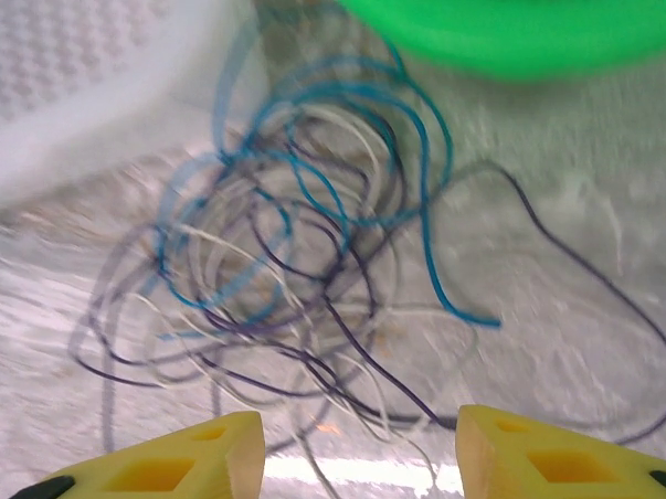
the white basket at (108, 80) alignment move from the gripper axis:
12.9 centimetres to the left; 6.5 centimetres up
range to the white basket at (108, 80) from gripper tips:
22.5 centimetres
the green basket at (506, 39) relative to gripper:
3.0 centimetres to the right; 7.6 centimetres up; 2.9 centimetres forward
